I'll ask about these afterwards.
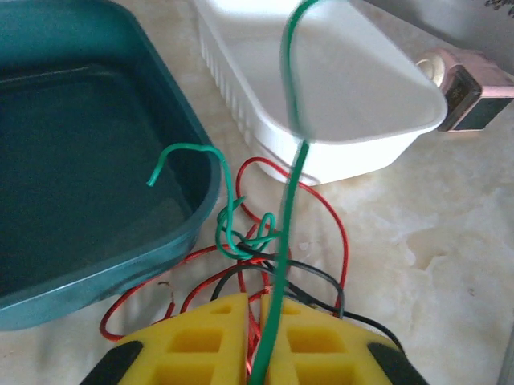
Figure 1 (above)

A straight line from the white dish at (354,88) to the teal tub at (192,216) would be 0.263m long.
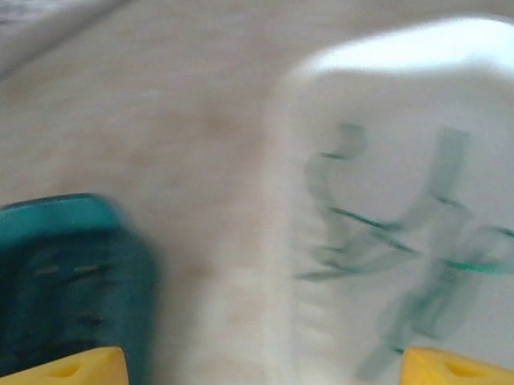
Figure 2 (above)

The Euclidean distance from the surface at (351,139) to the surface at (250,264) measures 0.120m.
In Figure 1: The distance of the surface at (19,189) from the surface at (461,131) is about 0.409m.
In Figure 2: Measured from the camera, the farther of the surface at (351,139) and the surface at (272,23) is the surface at (272,23).
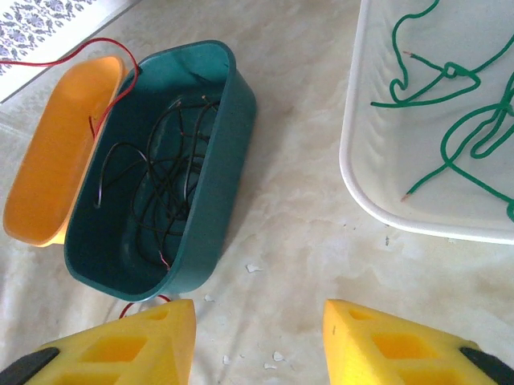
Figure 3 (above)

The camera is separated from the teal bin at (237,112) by 0.281m.
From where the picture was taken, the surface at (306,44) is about 0.322m away.
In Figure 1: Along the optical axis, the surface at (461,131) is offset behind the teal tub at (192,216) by 0.178m.
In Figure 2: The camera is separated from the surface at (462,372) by 0.078m.
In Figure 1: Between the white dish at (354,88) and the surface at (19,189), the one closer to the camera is the surface at (19,189).
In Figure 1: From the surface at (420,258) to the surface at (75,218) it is 0.251m.
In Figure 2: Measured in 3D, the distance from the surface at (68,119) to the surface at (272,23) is 0.231m.
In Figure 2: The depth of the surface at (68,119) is 0.477m.
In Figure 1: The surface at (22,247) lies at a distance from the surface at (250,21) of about 0.342m.
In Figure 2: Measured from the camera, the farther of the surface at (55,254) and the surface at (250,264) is the surface at (55,254).
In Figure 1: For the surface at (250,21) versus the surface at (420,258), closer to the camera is the surface at (420,258).
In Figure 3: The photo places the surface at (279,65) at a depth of 0.332m.
